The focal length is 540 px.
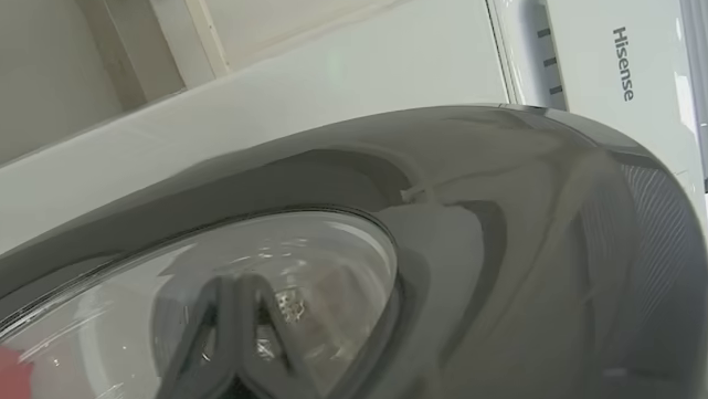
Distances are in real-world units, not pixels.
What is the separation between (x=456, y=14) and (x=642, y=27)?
4.81 inches

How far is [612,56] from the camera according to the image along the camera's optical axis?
1.319ft

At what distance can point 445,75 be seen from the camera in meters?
0.401

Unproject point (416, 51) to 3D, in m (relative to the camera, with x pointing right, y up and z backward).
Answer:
(0.043, 0.104, -0.394)

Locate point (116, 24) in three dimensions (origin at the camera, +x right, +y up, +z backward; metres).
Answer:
(-0.432, 0.323, -0.934)

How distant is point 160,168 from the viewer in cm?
43.1

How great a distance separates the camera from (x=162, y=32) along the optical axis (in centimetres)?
108.2

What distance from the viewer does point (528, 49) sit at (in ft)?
1.295

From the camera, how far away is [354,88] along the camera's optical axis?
40.4 centimetres

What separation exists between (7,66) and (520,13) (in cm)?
78.9

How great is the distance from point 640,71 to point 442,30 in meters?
0.138

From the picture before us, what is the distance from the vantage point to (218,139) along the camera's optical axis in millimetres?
420

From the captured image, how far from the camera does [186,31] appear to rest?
1.063m

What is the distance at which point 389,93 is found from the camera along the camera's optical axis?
1.328ft

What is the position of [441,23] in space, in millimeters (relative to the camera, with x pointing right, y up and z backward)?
(59, 121, -387)
